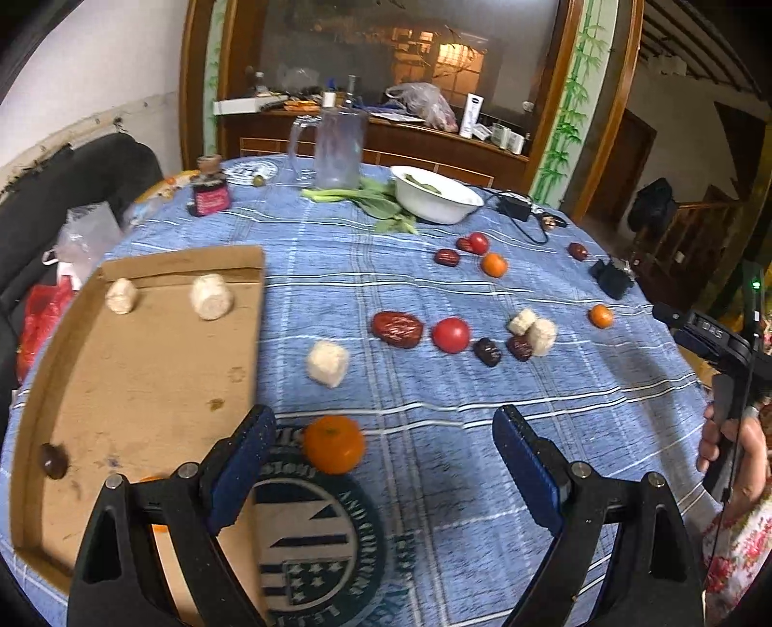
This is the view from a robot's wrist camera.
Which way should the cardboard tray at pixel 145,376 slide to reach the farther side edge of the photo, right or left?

Right

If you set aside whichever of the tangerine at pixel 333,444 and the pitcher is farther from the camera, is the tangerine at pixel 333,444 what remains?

Yes

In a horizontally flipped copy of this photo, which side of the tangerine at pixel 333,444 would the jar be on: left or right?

Right

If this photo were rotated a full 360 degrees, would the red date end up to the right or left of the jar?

Right

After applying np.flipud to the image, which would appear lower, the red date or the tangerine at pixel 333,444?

The red date

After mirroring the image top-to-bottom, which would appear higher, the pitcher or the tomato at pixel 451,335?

The tomato

